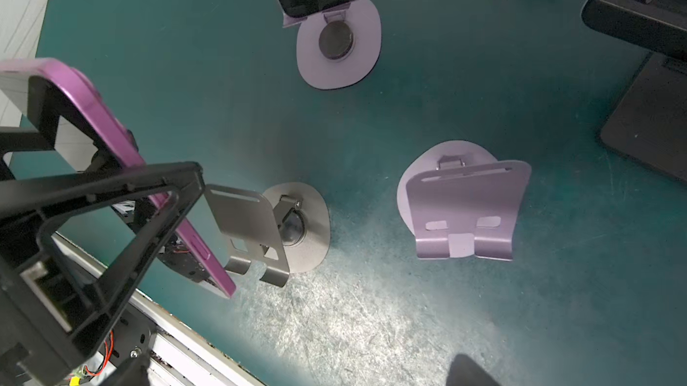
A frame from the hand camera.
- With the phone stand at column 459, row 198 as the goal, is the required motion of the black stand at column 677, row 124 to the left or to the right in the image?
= left
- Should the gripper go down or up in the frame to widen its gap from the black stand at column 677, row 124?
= down
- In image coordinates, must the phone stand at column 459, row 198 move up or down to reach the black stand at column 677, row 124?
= up
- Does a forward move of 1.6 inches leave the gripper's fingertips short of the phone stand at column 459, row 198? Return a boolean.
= True
